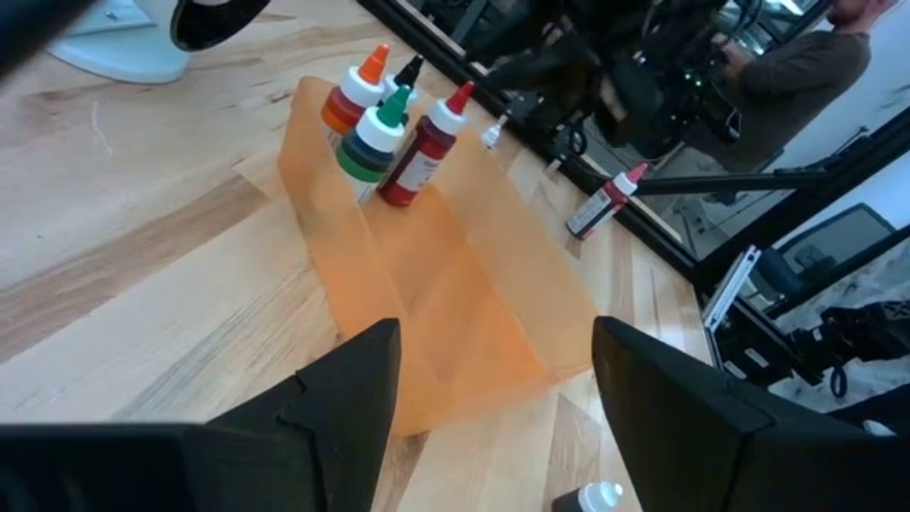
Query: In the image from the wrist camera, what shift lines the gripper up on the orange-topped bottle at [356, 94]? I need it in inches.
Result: The offset is 3.1 inches left and 2.2 inches up.
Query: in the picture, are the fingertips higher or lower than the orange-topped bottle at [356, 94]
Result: The fingertips are lower in the picture.
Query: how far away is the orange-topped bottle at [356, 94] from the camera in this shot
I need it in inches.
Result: Roughly 12.2 inches from the viewpoint.
